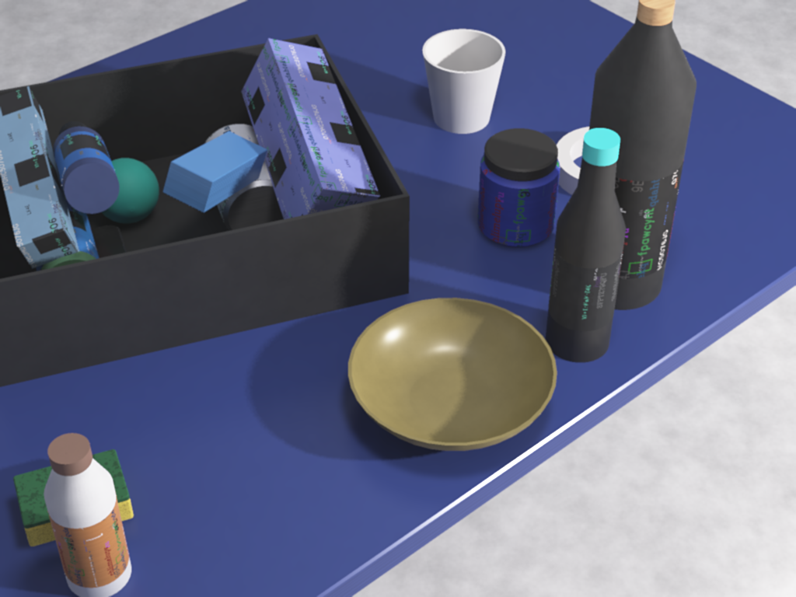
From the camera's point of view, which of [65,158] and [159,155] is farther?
[159,155]

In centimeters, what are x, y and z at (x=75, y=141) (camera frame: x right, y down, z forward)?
(-30.3, -14.7, 127.2)

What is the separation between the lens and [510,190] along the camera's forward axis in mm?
1324

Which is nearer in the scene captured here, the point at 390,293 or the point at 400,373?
the point at 400,373

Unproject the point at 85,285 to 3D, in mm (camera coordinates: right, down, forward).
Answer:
(-274, -11, 1188)

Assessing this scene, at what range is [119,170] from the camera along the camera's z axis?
1.360 m

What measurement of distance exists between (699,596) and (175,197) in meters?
1.099

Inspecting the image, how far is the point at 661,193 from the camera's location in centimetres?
121.8

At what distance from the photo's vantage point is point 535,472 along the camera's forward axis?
2140 mm

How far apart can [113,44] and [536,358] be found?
2118 millimetres

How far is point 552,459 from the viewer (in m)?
2.159

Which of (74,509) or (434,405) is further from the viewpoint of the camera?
(434,405)

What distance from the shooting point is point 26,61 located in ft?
9.959

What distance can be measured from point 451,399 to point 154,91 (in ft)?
1.590

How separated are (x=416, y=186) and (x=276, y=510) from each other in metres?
0.458

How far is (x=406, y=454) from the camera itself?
3.839ft

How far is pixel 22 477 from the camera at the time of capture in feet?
3.649
